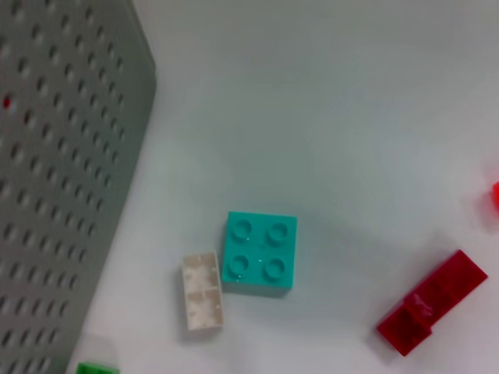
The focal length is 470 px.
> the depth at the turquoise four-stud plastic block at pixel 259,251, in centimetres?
20.8
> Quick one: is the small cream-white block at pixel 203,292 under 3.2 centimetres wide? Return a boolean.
True
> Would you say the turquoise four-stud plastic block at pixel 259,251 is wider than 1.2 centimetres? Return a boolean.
True
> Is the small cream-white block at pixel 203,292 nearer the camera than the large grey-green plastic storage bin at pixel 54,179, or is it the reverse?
large grey-green plastic storage bin
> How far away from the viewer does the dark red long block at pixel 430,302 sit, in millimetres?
197
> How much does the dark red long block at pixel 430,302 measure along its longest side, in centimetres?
4.9
